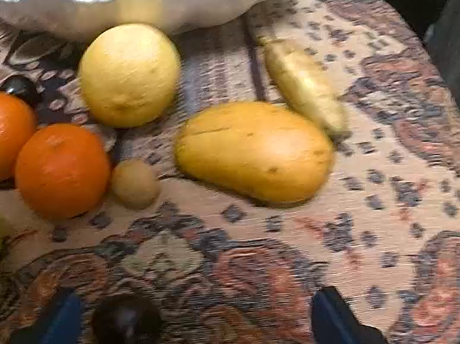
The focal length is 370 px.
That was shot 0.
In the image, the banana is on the right.
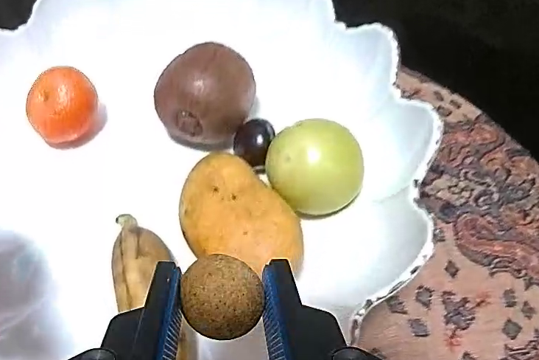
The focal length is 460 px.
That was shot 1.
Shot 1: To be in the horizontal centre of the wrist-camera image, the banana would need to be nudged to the right.
